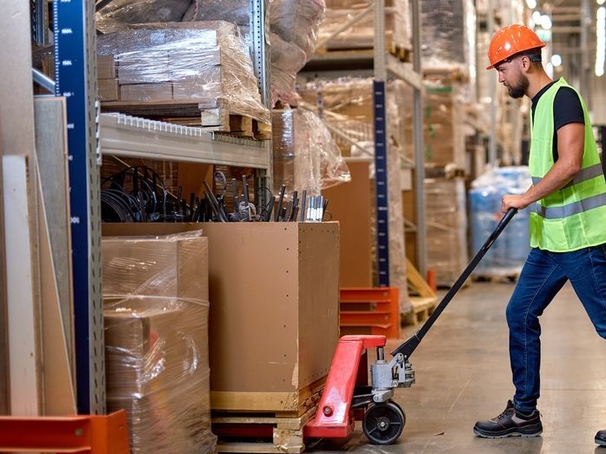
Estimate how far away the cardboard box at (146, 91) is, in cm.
414.8
